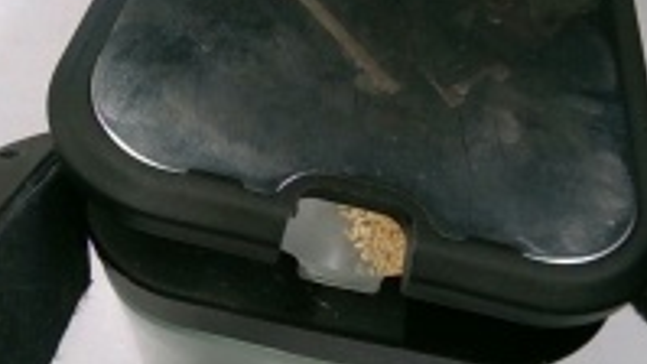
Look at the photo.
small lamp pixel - no small lamp in this image
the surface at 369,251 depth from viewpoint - 0.077 m
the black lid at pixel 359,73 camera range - 0.084 m
